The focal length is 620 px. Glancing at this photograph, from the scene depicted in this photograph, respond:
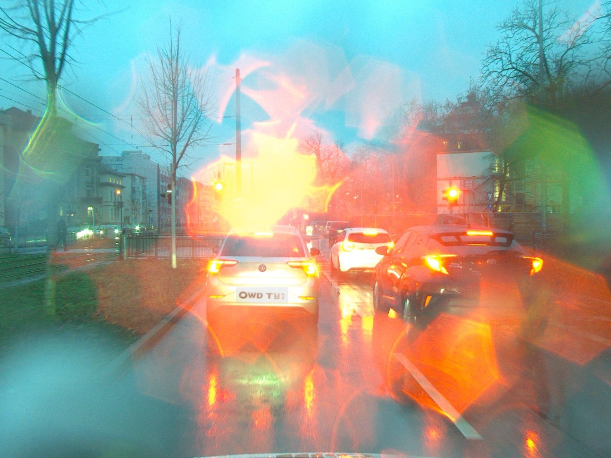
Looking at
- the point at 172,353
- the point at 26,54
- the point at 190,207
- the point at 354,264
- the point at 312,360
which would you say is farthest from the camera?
the point at 190,207

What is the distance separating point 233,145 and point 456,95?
18.9 meters

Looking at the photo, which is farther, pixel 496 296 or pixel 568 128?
pixel 568 128

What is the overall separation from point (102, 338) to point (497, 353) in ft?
15.6

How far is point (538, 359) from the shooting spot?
7.51m

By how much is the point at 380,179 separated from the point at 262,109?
738 inches

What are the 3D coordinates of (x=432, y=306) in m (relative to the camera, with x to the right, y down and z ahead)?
(1.52, 0.89, 7.43)

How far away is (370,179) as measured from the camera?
17.5 meters

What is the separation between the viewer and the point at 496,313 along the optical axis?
740 centimetres

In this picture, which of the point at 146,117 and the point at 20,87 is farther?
the point at 146,117

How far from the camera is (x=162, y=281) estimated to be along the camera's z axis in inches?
581

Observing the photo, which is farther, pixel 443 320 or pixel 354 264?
pixel 354 264

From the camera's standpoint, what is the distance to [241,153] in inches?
1386

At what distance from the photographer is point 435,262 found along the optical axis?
7599mm

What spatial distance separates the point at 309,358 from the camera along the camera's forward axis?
345 inches

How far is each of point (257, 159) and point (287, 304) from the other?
27161 millimetres

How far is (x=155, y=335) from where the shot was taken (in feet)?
25.2

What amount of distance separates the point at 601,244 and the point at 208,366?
9936mm

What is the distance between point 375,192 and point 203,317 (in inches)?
381

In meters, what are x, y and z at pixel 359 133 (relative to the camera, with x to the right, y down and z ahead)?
(1.52, -2.58, 17.39)

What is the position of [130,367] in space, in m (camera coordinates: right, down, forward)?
(-1.80, 1.35, 6.28)

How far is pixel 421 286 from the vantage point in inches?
301

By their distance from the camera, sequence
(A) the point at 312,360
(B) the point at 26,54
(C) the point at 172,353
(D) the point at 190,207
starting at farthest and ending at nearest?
(D) the point at 190,207 → (A) the point at 312,360 → (B) the point at 26,54 → (C) the point at 172,353
